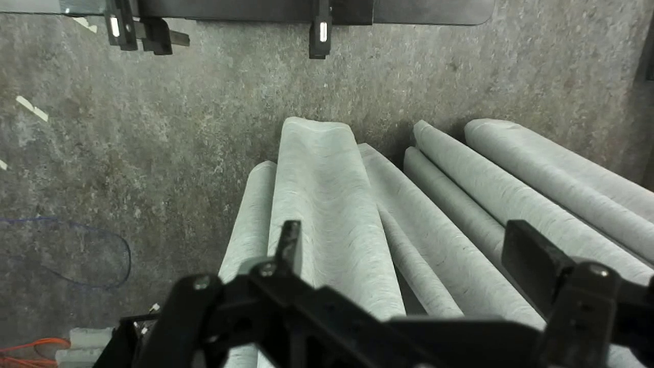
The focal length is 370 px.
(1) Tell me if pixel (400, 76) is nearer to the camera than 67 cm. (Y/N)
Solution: N
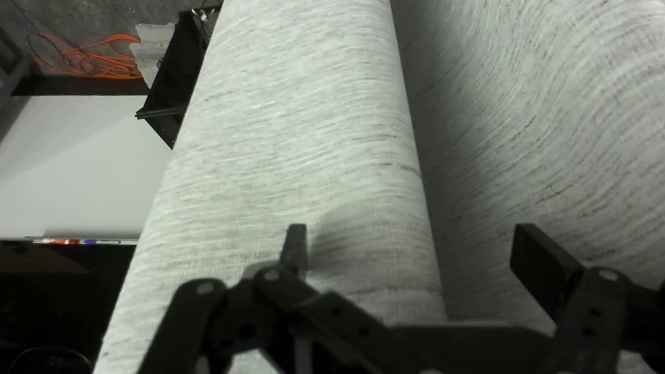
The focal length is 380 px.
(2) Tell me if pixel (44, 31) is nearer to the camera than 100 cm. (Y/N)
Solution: N
